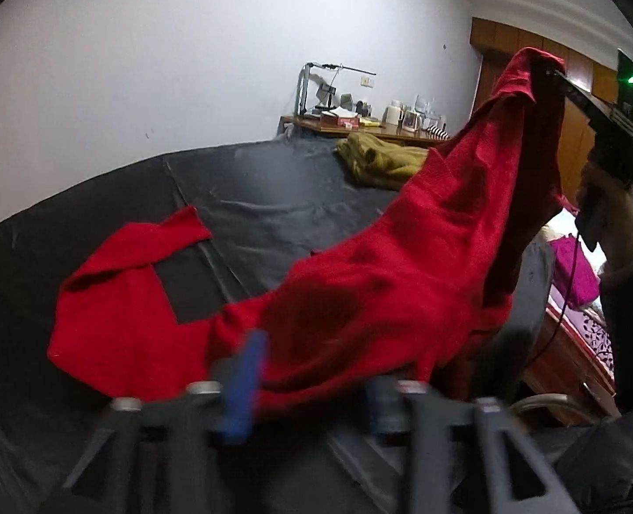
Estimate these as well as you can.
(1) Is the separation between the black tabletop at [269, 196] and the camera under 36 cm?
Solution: Nope
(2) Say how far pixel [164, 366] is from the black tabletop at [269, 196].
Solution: 33.7 cm
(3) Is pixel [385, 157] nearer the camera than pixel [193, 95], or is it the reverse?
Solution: Pixel [385, 157]
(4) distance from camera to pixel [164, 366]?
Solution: 18.6 cm
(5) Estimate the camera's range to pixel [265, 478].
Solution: 13.4 cm
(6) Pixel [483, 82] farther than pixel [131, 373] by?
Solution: 266.1 cm
